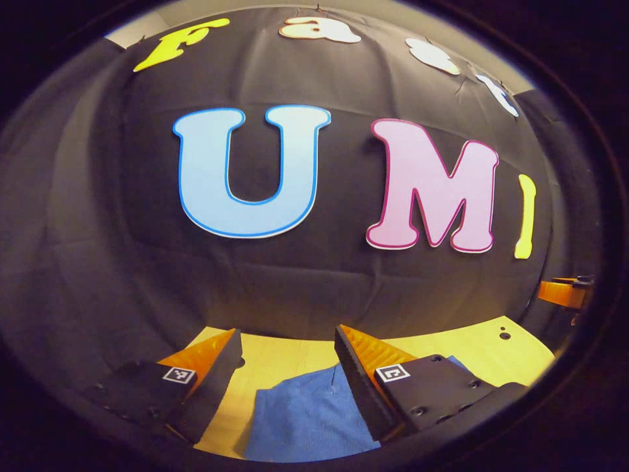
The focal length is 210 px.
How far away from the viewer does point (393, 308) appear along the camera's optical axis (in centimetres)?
47.7

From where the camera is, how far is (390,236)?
16.74 inches

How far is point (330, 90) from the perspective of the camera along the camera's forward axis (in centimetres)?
35.4

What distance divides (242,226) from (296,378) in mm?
399

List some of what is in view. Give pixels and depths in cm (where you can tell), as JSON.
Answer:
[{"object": "blue garment", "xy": [303, 416]}, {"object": "wooden table", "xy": [286, 360], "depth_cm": 42.3}]

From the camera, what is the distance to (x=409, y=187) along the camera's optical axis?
1.307 feet

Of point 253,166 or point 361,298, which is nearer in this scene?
point 253,166

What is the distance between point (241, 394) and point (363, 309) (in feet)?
1.17

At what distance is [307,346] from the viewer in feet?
1.61

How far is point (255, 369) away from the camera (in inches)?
14.84

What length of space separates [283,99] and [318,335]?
64.9cm

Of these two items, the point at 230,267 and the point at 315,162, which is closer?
the point at 315,162

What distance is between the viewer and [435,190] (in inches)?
15.67

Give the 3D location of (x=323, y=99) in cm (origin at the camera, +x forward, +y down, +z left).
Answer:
(35.8, -32.7, -3.0)

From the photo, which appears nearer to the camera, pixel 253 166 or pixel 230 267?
pixel 253 166

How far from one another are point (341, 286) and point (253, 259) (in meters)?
0.20

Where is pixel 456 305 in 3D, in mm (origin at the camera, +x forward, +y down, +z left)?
(481, 224, -426)

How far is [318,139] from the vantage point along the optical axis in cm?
37.6
